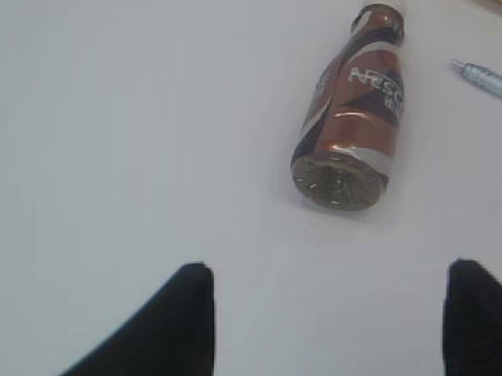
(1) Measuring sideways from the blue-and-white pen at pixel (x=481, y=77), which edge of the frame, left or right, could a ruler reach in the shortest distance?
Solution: Right
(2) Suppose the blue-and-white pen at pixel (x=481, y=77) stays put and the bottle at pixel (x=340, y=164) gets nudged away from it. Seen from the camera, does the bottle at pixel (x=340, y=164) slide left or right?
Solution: Left
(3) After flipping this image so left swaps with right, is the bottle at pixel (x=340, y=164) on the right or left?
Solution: Left
